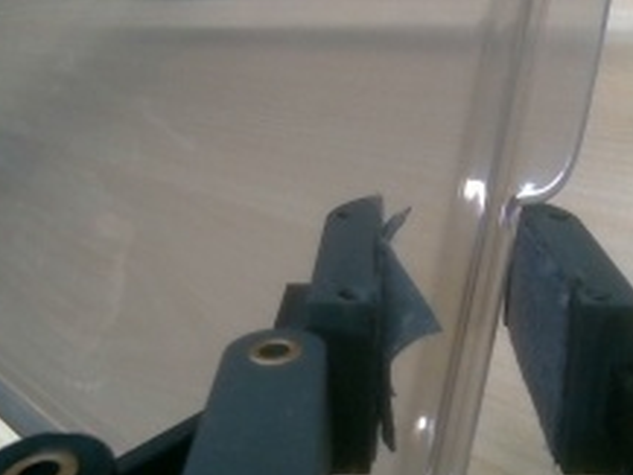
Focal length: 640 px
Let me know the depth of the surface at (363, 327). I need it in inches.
3.0 in.
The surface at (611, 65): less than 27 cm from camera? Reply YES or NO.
YES.
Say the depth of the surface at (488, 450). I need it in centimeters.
13.2 cm.
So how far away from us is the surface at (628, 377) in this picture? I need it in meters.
0.069 m.
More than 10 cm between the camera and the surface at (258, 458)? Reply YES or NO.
NO.
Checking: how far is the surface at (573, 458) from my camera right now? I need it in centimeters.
7.7 cm.
